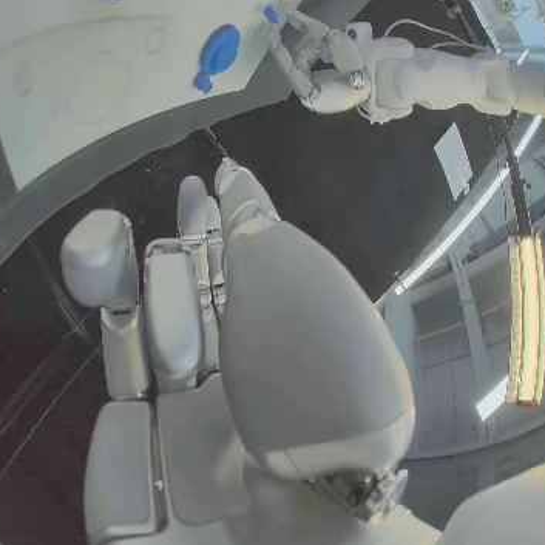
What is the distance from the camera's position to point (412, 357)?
231.5cm

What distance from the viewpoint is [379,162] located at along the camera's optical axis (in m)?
0.924

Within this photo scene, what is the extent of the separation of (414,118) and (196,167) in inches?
43.83

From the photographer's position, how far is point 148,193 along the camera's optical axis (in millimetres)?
674

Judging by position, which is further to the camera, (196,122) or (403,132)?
(403,132)

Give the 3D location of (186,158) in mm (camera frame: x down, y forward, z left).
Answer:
(-400, 814, 383)

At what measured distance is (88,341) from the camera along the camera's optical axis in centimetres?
49.5

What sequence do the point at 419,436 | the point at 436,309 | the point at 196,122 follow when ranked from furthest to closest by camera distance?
the point at 436,309 → the point at 419,436 → the point at 196,122

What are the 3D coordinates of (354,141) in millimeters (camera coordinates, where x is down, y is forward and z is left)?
(-516, 913, -416)

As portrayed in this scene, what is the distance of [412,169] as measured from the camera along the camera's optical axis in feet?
2.946

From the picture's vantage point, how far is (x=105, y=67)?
3.96 inches

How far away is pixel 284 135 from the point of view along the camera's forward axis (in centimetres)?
96.6

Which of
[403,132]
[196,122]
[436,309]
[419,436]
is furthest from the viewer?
[436,309]

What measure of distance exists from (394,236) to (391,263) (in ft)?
0.400

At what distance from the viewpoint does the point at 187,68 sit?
188mm

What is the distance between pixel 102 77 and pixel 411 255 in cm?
132.0

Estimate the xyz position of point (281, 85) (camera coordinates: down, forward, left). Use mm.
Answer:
(-452, 529, -32)

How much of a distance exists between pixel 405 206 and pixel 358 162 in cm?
31.9

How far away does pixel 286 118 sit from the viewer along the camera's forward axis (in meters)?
0.930

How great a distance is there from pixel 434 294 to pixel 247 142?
2989 mm

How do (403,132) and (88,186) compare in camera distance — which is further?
(403,132)

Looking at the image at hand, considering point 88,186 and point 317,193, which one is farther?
point 317,193

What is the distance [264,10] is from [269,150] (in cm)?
84.6
